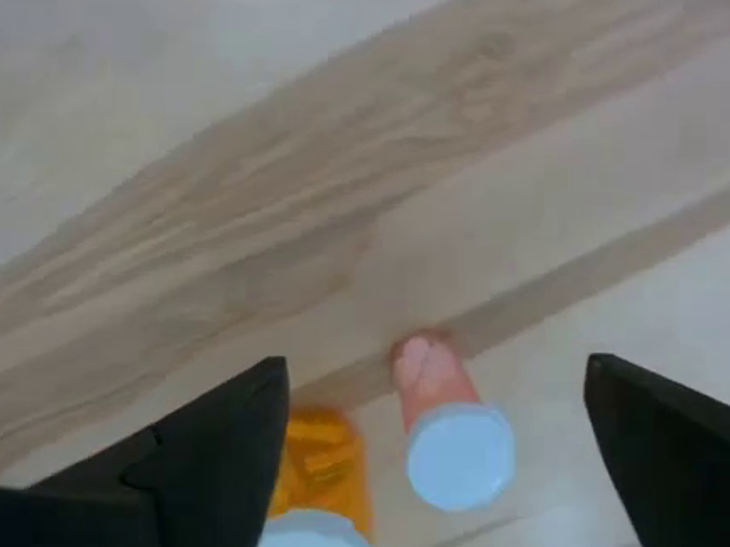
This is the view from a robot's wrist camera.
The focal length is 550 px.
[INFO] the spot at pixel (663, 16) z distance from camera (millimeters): 162
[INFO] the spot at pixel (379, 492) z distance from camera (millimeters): 197
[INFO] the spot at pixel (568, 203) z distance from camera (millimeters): 174
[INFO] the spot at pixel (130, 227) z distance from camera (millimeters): 173
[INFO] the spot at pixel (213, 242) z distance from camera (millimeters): 175
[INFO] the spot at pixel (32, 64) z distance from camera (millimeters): 160
